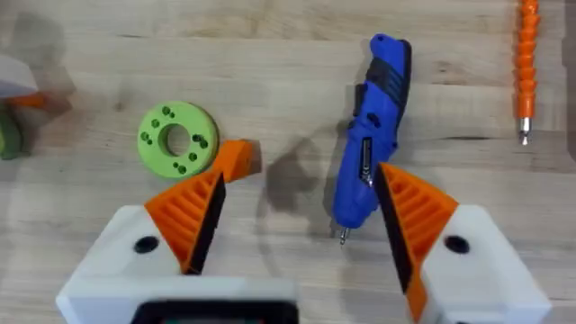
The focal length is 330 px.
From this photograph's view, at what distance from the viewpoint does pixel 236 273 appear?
0.39 metres

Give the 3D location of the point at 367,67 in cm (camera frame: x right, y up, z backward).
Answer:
(8.5, 10.1, -37.1)

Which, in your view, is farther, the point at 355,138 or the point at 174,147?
the point at 174,147

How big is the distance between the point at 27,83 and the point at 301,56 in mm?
308

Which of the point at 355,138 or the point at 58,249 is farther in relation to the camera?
the point at 58,249

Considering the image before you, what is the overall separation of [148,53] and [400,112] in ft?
0.98

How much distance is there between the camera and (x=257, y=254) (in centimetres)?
38.6

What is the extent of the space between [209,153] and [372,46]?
21.1cm

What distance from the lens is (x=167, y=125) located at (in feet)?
1.22

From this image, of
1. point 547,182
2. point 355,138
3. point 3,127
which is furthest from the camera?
point 3,127

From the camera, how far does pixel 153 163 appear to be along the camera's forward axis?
14.69 inches

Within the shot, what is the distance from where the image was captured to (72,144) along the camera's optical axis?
1.315ft

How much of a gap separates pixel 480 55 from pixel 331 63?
0.16 m

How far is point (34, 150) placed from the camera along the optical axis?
0.41 meters

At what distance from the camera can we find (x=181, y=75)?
0.39m

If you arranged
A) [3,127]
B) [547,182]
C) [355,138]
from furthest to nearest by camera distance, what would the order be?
1. [3,127]
2. [547,182]
3. [355,138]

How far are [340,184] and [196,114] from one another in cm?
17.6

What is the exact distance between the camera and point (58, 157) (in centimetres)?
40.3

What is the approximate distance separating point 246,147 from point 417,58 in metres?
0.21

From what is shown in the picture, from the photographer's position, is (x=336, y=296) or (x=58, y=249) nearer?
(x=336, y=296)

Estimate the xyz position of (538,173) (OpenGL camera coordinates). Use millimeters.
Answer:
(270, -18, -359)

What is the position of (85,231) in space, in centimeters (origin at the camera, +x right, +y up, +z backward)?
(-25.3, -9.2, -40.3)

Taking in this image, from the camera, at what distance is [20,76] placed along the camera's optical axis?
1.181ft
